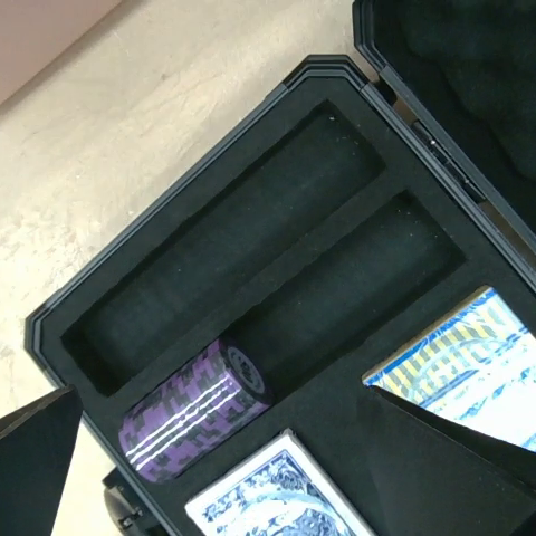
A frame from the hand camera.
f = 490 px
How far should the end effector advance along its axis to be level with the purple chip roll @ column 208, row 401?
The forward distance from the fingertips along the gripper's pointing direction to the purple chip roll @ column 208, row 401 is 1.4 inches.
